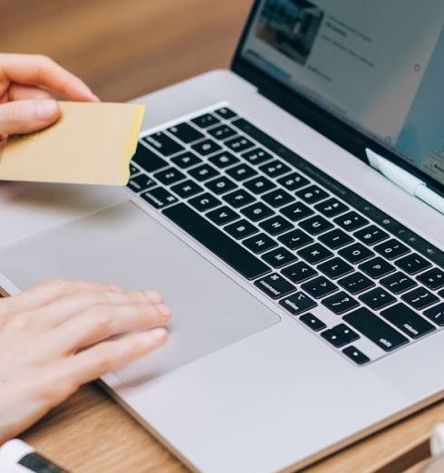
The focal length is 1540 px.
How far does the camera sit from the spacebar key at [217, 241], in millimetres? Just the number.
969
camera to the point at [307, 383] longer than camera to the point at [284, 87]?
No
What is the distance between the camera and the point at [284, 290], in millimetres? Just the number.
928
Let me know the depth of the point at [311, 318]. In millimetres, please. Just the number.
908
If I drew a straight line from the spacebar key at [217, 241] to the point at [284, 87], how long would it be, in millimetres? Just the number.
168
